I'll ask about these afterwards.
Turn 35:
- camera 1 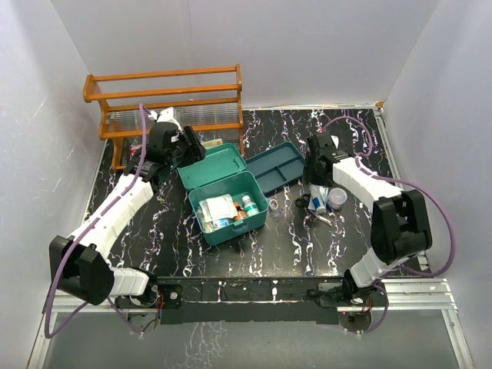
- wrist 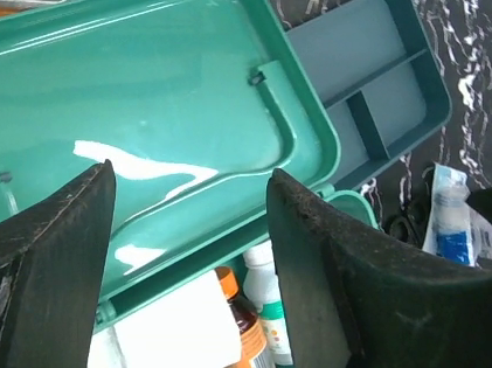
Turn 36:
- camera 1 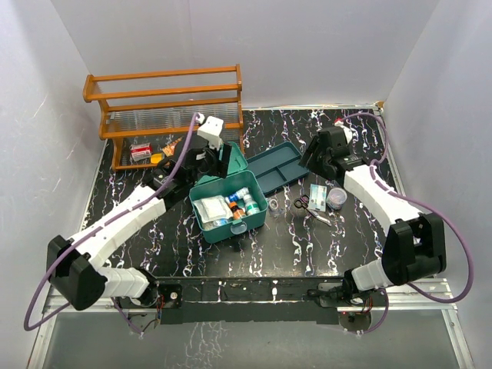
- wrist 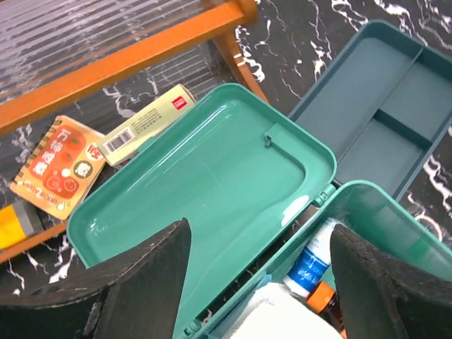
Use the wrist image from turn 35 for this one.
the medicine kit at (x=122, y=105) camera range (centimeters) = 28
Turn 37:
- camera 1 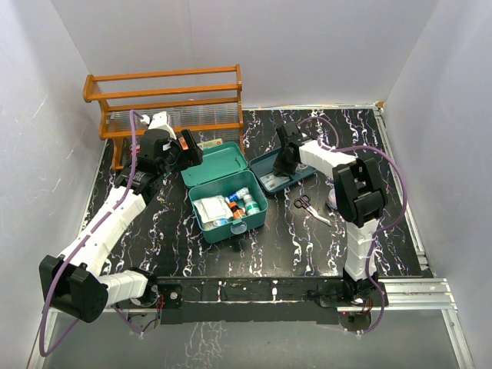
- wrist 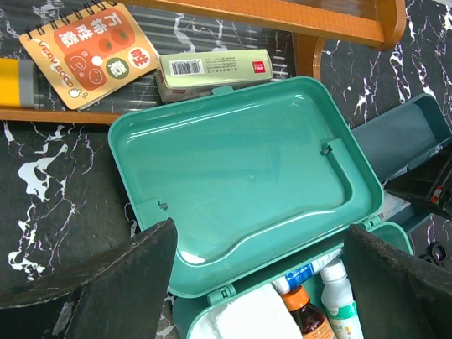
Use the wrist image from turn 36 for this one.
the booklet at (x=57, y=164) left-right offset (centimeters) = 24 left
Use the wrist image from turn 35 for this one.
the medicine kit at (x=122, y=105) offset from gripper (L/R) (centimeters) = 4 left
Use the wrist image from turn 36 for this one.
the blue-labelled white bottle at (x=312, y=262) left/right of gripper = right
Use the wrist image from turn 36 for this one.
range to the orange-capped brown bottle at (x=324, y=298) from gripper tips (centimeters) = 20
